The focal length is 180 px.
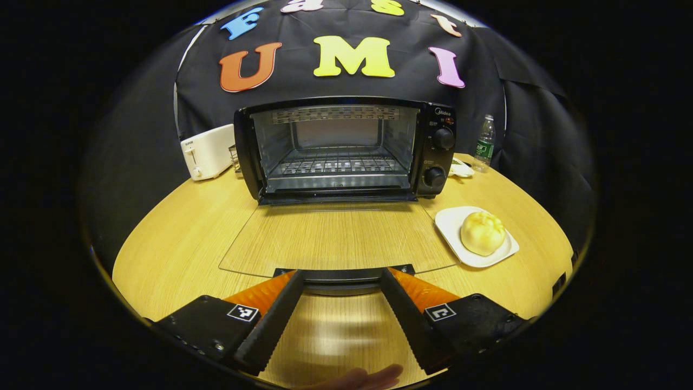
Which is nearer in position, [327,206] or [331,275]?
[331,275]

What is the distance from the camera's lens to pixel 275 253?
19.7cm

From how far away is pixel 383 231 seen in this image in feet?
0.751

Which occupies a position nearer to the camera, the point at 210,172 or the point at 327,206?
the point at 327,206

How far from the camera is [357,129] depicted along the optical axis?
1.308 ft

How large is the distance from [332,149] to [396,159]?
0.548ft

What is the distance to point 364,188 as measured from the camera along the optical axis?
0.264 metres

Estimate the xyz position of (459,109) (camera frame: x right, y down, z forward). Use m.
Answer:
(0.523, -0.461, 0.557)

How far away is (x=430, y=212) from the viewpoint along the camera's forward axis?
0.848 ft

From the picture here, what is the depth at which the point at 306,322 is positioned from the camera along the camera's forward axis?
0.119 metres

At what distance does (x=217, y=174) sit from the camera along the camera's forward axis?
0.395 metres

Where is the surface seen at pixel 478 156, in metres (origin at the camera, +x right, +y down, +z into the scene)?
(0.392, -0.139, 0.379)

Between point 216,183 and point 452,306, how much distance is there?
1.685ft

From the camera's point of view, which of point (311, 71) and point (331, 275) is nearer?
point (331, 275)

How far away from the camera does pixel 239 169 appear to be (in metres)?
0.380

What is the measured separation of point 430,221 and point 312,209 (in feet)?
0.616

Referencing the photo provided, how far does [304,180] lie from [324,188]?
0.133 feet

